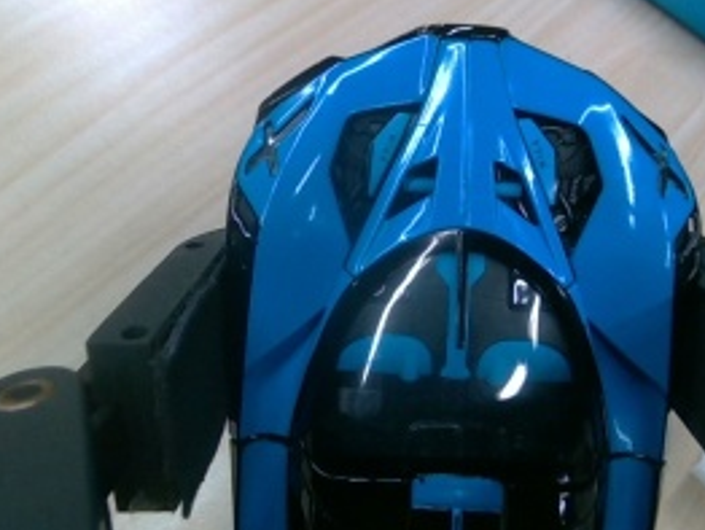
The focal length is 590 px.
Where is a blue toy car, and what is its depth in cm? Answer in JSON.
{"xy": [461, 238], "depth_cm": 7.4}
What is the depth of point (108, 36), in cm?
20.2
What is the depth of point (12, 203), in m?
0.169
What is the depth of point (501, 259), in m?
0.074
